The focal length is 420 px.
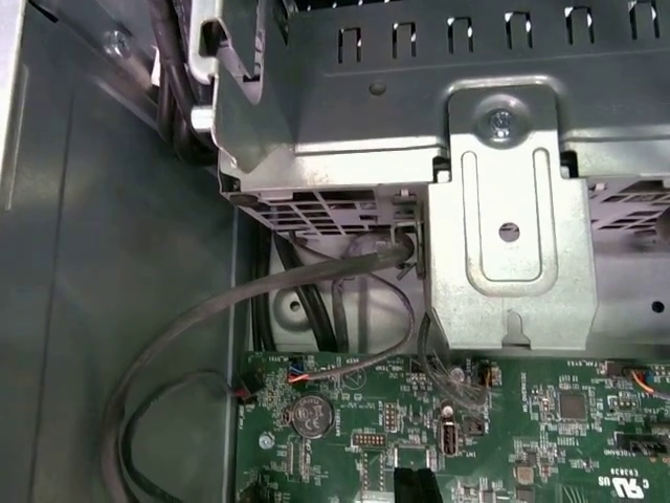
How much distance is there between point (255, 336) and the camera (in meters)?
0.224

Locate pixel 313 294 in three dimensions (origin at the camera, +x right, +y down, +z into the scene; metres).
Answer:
(-0.012, 0.021, 0.223)

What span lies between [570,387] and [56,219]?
0.696 feet

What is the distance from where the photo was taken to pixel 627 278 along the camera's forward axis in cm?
20.5

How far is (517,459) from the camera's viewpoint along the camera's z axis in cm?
19.0

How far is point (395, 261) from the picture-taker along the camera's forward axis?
13.8cm

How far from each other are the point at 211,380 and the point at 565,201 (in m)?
0.159

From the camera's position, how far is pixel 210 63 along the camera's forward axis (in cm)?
8.4

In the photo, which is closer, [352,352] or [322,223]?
[322,223]

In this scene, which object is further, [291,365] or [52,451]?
[291,365]

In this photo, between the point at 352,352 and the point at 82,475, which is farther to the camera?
the point at 352,352

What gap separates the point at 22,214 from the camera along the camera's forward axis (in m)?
0.094

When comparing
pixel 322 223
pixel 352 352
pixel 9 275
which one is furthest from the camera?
pixel 352 352

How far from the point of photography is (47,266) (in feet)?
0.329

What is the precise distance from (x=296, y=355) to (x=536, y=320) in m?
0.123

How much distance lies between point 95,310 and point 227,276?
8.9 centimetres

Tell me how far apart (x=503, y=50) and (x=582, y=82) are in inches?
1.05

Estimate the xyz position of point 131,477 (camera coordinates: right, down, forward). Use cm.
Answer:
(-6.0, 6.5, 12.1)

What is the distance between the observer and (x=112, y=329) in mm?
123

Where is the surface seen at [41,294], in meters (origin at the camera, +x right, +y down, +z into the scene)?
(-0.071, 0.009, 0.098)

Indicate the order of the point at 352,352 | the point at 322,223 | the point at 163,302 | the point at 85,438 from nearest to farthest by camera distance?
1. the point at 85,438
2. the point at 163,302
3. the point at 322,223
4. the point at 352,352

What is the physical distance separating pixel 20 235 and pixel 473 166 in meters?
0.125

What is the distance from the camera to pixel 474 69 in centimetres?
13.6
